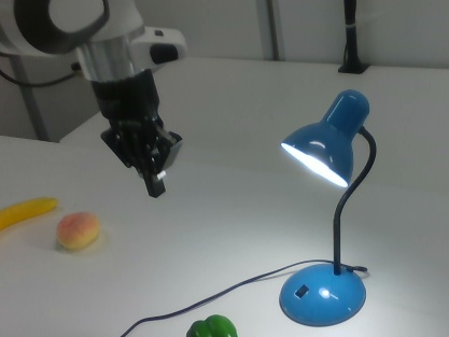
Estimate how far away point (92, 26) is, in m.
0.70
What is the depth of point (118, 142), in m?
0.88
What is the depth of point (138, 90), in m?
0.80
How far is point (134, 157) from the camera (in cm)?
86.0
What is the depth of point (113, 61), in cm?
76.2
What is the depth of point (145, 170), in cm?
86.8
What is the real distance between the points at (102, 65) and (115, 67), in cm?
1.5
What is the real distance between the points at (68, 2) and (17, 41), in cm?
6.6
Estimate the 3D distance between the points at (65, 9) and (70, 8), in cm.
0.7
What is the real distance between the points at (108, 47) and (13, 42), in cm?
11.0
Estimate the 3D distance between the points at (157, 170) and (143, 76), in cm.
12.5
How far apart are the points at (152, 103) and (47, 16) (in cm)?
18.7
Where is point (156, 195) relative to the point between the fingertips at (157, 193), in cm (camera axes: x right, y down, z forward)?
0.0, 0.3, -1.1
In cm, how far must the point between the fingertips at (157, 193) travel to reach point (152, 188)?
1.9
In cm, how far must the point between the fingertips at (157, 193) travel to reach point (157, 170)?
5.7
